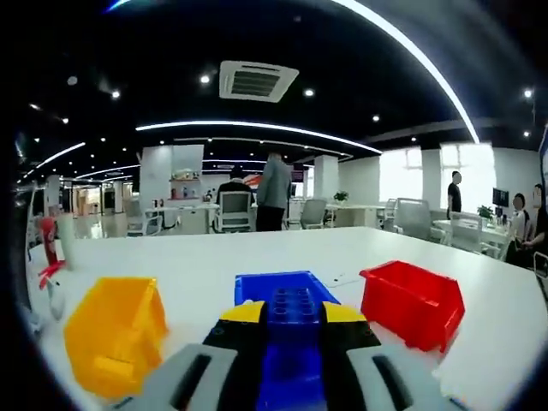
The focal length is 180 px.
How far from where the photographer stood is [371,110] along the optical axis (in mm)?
2919

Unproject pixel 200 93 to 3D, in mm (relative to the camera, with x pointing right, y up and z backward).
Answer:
(-1416, 2100, -2189)

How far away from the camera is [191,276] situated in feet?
1.246

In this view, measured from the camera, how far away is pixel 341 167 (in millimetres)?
5730

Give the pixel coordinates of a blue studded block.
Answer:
(291, 300)

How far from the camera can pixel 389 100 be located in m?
2.371

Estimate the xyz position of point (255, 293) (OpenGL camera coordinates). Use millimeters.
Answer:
(-42, -99, -231)

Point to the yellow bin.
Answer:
[116,334]

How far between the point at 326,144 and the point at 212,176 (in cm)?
340.0

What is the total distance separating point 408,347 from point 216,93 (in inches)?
134.31

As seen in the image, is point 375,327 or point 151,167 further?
point 151,167

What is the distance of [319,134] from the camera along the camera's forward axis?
3.984 meters

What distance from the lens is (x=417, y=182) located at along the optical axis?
374.5cm

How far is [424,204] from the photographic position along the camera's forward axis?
5.595ft

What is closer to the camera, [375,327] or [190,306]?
[375,327]

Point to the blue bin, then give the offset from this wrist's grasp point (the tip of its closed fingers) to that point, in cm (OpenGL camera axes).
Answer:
(257, 282), offset (-3.8, -3.5, -11.4)

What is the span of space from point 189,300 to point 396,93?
11.792 ft

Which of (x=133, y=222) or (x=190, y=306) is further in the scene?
(x=133, y=222)

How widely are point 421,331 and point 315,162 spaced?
5.599 meters

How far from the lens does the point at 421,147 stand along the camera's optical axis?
139.17 inches

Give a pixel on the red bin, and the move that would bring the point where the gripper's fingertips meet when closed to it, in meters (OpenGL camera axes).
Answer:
(411, 300), offset (0.161, -0.050, -0.049)
